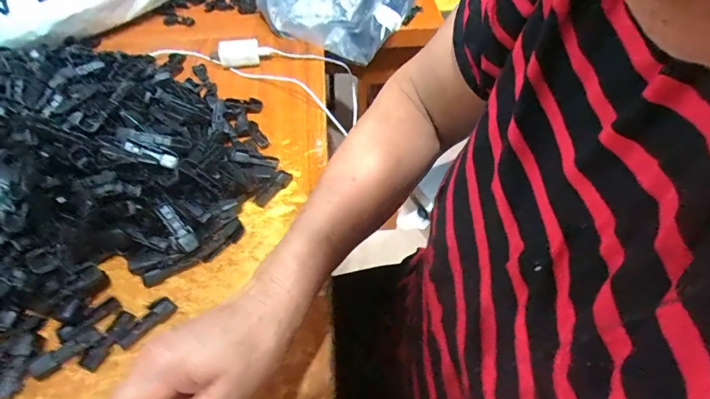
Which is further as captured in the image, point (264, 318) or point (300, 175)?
point (300, 175)

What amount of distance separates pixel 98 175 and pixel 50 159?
0.04 m

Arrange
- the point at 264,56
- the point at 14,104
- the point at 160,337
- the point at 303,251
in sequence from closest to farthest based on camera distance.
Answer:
1. the point at 160,337
2. the point at 303,251
3. the point at 14,104
4. the point at 264,56

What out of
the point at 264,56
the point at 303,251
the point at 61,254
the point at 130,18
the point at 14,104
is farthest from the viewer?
the point at 130,18

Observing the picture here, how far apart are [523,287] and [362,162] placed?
16.0 cm

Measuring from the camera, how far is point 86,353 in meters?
0.33

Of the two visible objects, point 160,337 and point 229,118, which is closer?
point 160,337

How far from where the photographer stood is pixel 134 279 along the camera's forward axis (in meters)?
0.38

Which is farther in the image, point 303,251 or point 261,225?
point 261,225

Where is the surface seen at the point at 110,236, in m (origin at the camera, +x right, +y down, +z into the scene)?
(-0.220, 0.034, 0.368)

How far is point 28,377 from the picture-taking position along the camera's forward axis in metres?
0.32

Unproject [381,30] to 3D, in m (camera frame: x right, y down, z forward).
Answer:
(0.042, -0.265, 0.648)

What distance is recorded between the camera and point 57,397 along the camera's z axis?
1.027ft

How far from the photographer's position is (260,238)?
0.41 metres

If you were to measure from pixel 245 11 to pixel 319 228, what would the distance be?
58.6 centimetres

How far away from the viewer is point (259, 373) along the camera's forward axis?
0.23 metres

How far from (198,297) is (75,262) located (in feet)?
0.36

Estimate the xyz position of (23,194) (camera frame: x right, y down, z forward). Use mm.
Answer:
(-289, -4, 359)

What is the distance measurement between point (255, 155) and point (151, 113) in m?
0.12

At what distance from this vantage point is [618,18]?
172 millimetres

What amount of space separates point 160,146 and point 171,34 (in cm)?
36.0

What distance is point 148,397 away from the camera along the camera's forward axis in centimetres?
21.7

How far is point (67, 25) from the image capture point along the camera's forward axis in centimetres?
59.6
